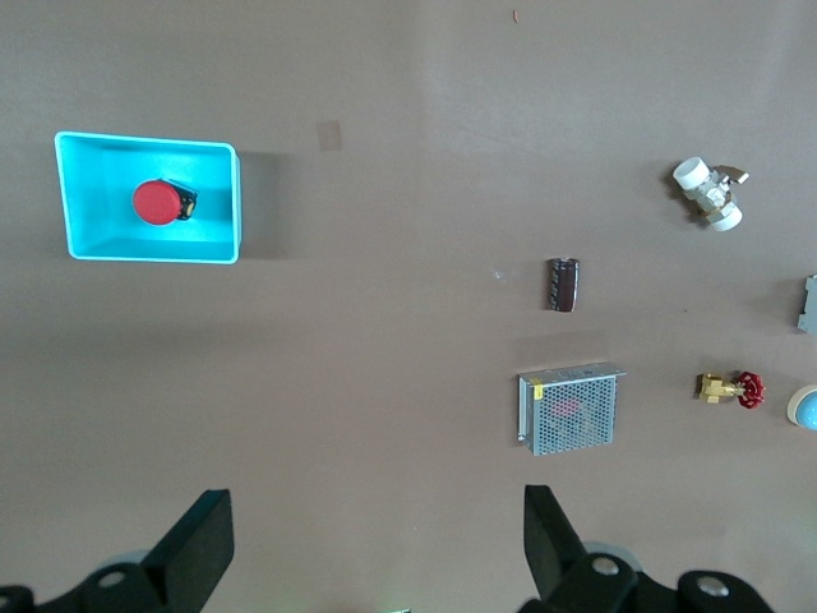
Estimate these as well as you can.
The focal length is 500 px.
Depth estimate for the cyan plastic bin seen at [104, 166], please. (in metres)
0.481

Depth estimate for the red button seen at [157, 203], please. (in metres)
0.430

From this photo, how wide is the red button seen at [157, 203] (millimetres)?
39

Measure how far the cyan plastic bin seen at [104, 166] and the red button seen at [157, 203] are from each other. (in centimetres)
10.6

